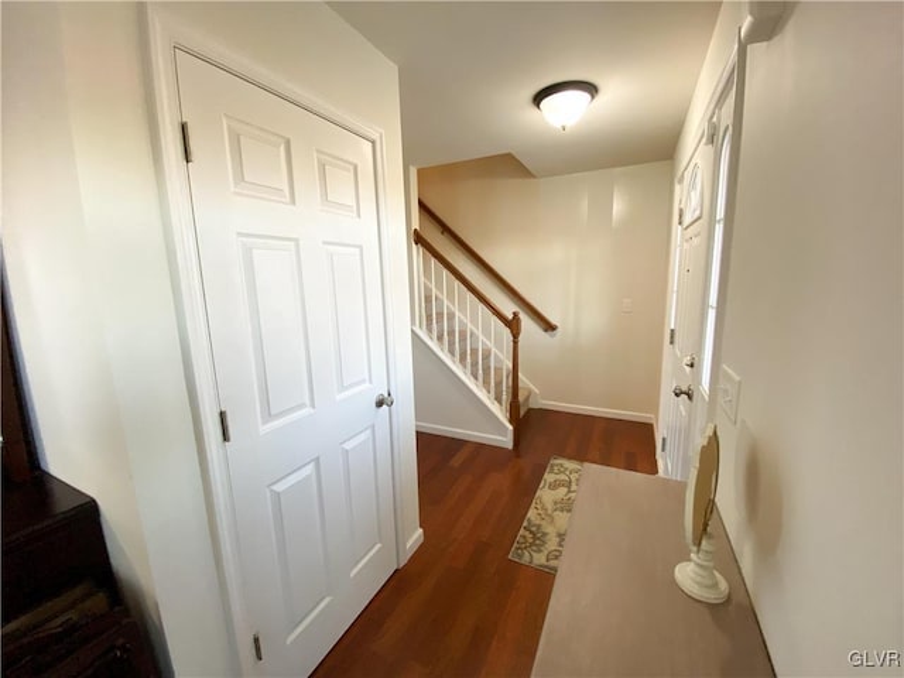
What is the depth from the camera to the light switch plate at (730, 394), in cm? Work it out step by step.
Edge pixels: (724, 364), (732, 424)
Actual size across the line of sight: about 16.4 cm
Size in the image = sqrt((732 - 724)^2 + (424 - 364)^2) = 61 px
Focal length: about 370 px
Distance from the camera = focal length * actual size / size in the image = 370 * 16.4 / 61 = 99.5 cm
